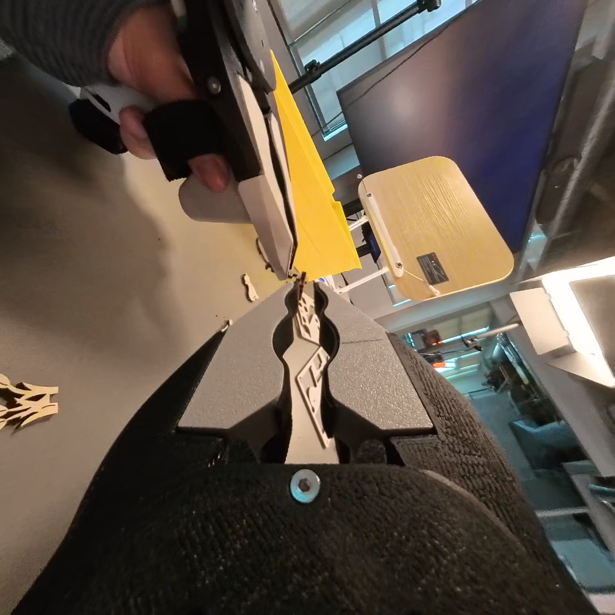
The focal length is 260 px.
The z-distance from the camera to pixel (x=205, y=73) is 0.10 m.
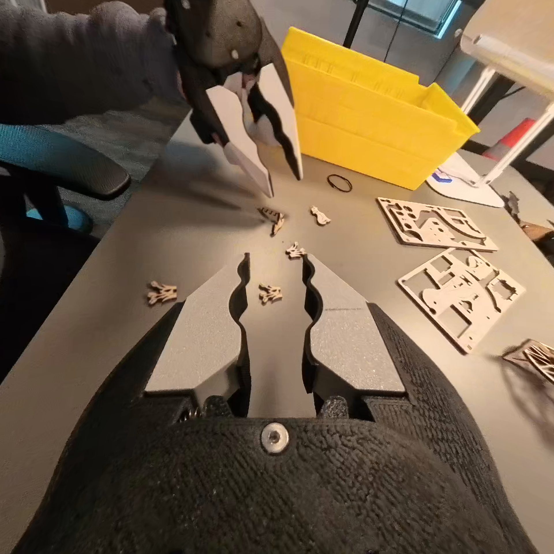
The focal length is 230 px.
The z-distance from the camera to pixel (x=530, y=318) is 0.27 m.
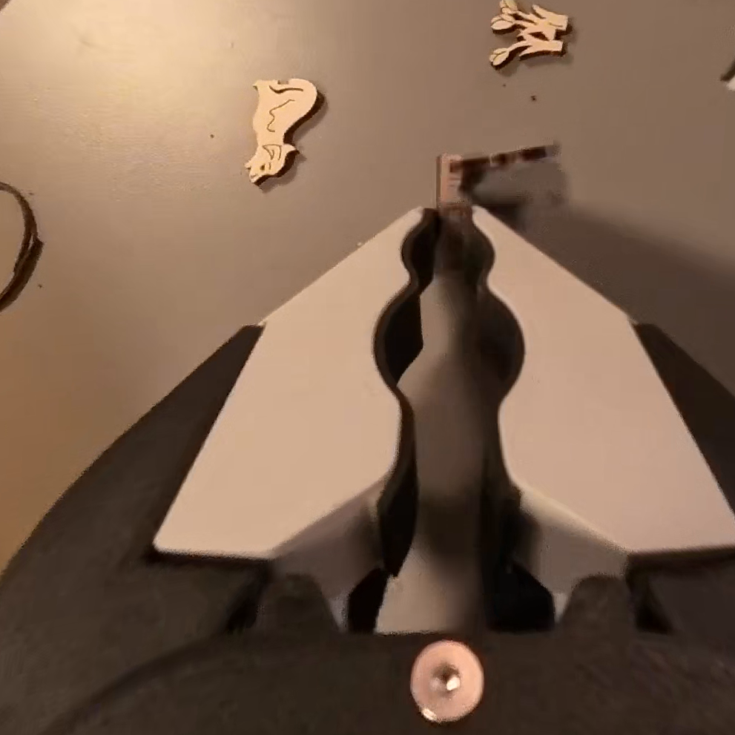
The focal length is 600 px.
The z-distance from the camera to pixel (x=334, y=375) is 0.09 m.
